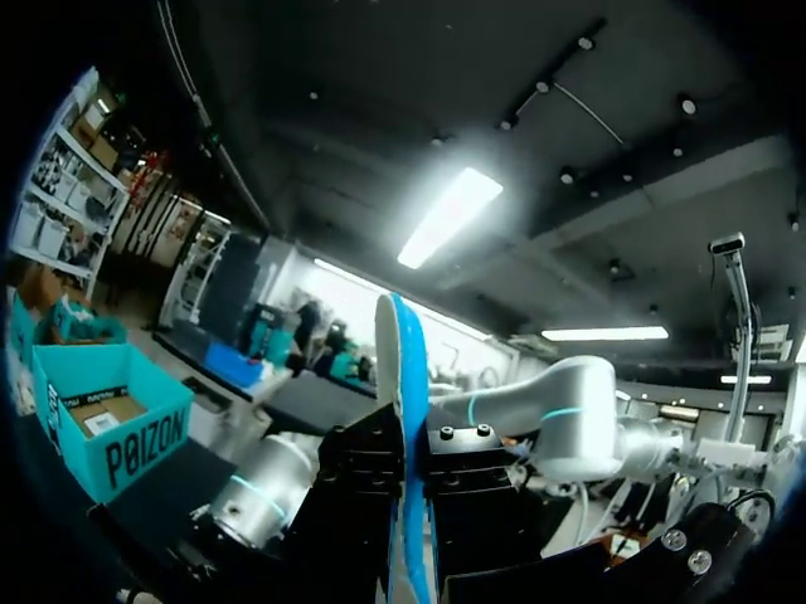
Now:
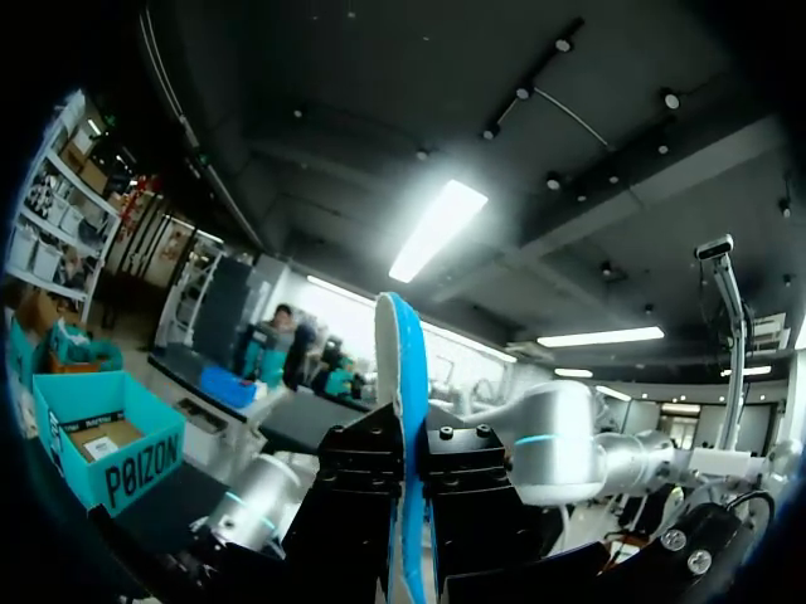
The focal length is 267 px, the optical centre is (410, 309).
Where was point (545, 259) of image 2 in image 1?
[555, 253]
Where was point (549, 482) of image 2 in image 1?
[577, 455]
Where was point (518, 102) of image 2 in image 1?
[537, 95]
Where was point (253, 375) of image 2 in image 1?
[259, 354]
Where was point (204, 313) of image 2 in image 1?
[210, 293]
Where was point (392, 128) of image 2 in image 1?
[408, 114]
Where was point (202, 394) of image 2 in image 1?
[207, 372]
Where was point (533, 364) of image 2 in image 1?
[535, 357]
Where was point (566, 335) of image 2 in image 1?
[571, 329]
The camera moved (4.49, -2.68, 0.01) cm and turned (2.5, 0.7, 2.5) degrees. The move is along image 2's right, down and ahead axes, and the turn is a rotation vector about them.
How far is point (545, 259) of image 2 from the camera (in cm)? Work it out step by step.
Match in image 1: (555, 253)
Lens distortion: too large to triangulate
Depth ≈ 258.0 cm
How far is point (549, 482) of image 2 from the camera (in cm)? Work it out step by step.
Match in image 1: (577, 455)
Lens distortion: too large to triangulate
Depth ≈ 24.8 cm
